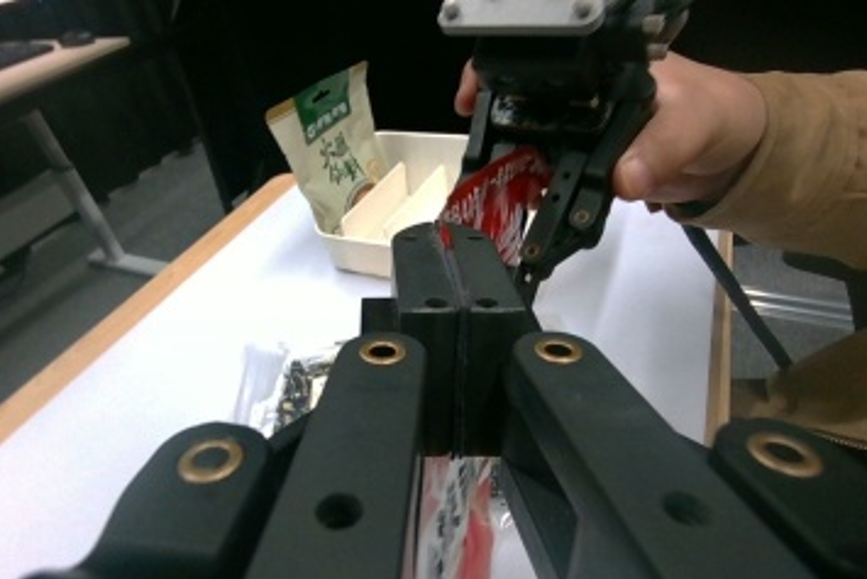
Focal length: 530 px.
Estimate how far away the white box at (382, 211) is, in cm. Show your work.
Real size ~ 16.9 cm
Opposite edges: (346, 269), (431, 136)
Size in the image = sqrt((431 - 346)**2 + (269 - 136)**2) = 158 px
Depth = focal length * real size / size in the image = 530 * 16.9 / 158 = 56.7 cm
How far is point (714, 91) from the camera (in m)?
0.235
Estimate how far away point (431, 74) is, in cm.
118.8
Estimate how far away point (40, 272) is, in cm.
203.9
